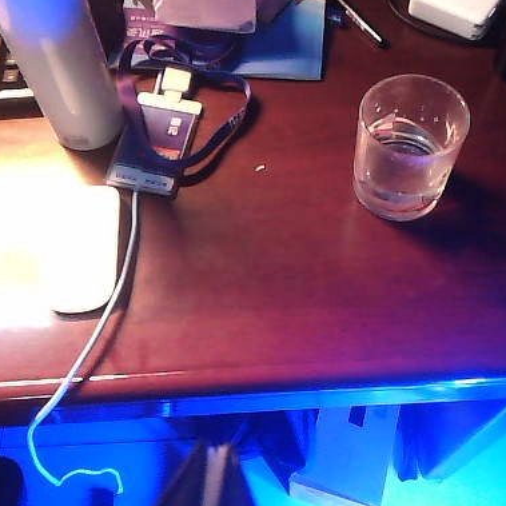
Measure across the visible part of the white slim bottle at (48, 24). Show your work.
True size ≈ 6.6 cm
Opposite edges: (2, 39), (91, 11)
Size in pixels = √((91 − 2)² + (39 − 11)²) = 93 px
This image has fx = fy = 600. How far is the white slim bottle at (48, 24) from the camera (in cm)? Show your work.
Depth = focal length × true size ÷ size in pixels = 600 × 6.6 ÷ 93 = 42.6 cm
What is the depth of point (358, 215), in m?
0.502
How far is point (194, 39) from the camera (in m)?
0.590
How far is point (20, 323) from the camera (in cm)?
46.0
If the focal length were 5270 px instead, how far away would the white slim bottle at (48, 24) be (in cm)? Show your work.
Depth = focal length × true size ÷ size in pixels = 5270 × 6.6 ÷ 93 = 374.0 cm
